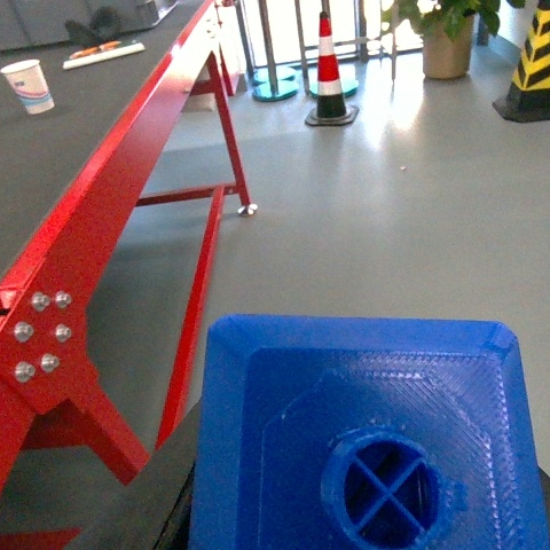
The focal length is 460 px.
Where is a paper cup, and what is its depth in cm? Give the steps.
Pixel: (26, 85)
Edge pixels: (15, 92), (46, 81)
Size in the image = √((46 − 15)² + (92 − 81)²) = 33 px
Actual size ≈ 6.5 cm
Depth = focal length × actual size ÷ size in the image = 460 × 6.5 ÷ 33 = 90.6 cm
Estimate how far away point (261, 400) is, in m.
0.062
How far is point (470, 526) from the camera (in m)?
0.061
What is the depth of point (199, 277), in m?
1.605
